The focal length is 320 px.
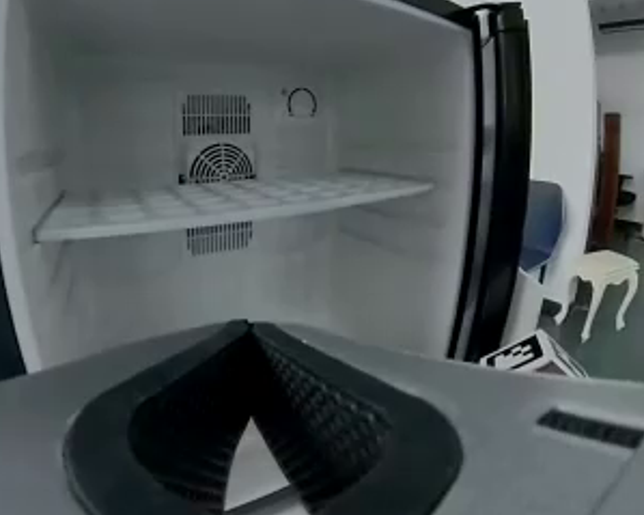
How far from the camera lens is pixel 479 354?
0.375m

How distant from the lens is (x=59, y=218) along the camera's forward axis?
170 millimetres

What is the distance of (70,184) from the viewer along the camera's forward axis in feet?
0.836

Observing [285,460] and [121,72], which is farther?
[121,72]

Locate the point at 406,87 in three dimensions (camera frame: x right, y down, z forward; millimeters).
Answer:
(100, -182, 329)

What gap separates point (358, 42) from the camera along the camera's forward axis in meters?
0.272

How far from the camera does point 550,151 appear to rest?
1769 millimetres

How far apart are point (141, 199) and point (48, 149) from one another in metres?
0.090

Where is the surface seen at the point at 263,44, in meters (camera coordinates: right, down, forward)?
(-0.050, -0.201, 0.261)

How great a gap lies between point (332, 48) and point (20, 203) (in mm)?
305

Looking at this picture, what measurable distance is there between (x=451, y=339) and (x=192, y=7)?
419 millimetres

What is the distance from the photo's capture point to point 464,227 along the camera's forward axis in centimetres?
33.1

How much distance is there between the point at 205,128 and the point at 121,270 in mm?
194

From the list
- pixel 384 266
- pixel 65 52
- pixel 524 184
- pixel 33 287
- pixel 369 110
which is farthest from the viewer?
pixel 384 266

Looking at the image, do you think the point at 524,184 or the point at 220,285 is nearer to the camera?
the point at 524,184

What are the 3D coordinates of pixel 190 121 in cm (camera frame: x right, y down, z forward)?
(-14.6, -14.9, 32.1)

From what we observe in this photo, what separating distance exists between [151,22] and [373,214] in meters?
0.334

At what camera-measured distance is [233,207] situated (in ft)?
0.760

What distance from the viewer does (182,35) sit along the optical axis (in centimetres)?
21.3

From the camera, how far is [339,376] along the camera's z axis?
3.35 inches

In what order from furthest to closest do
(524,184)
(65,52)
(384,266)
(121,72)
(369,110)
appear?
(384,266)
(369,110)
(524,184)
(121,72)
(65,52)

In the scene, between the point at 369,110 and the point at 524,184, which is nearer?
the point at 524,184

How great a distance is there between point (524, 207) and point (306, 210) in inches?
8.80
